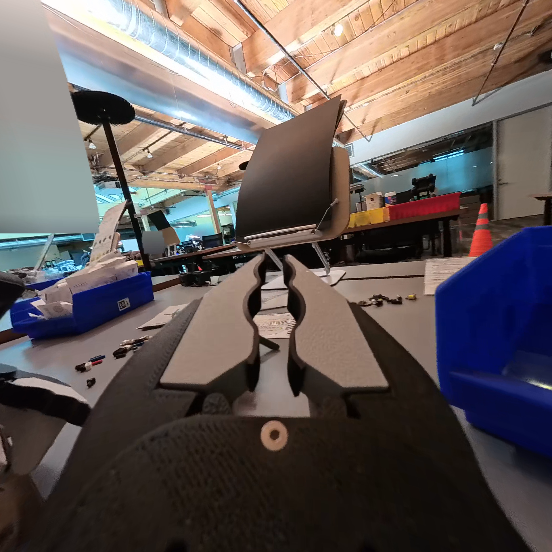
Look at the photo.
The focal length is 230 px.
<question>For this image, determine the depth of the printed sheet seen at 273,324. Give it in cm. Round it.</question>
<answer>Around 41 centimetres</answer>
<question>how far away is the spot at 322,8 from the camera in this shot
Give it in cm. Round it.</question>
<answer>Around 264 centimetres</answer>
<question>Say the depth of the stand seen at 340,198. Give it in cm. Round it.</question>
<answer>Around 53 centimetres</answer>
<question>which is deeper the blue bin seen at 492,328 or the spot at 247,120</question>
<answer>The spot at 247,120</answer>
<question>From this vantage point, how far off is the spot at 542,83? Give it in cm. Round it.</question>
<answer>Around 493 centimetres</answer>
